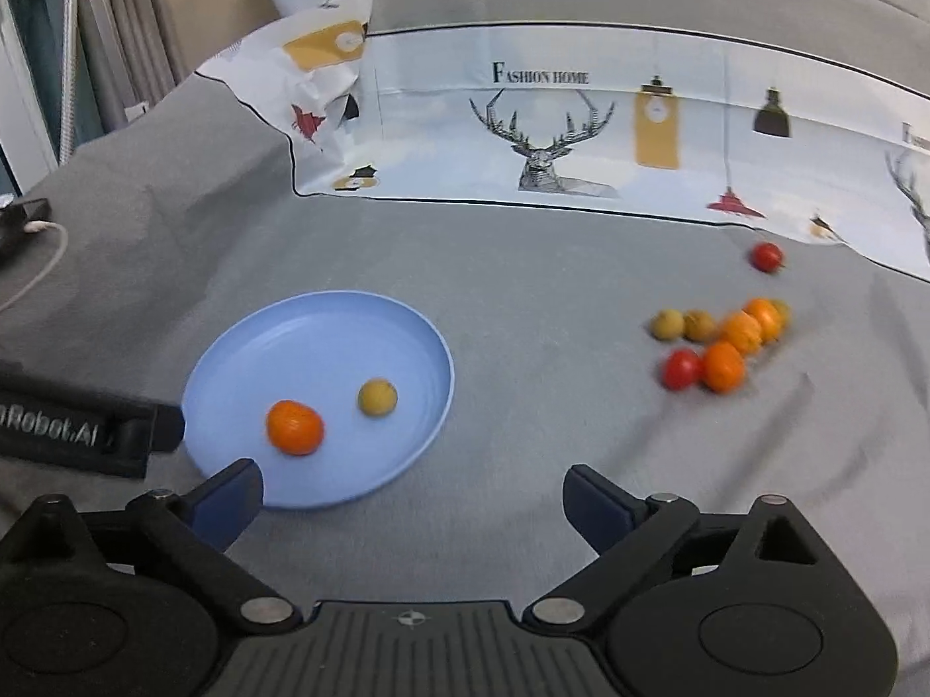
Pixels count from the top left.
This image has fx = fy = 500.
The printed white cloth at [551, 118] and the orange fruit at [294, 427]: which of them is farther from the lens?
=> The printed white cloth, I'd say.
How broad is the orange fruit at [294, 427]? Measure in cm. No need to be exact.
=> Close to 4 cm.
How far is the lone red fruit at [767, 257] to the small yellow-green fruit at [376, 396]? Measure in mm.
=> It's about 405 mm.
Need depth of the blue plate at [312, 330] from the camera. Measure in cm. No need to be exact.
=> Somewhere near 40 cm.
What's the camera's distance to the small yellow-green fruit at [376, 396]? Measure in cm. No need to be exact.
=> Roughly 33 cm from the viewpoint.
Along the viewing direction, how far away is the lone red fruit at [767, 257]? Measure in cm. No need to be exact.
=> Approximately 40 cm.
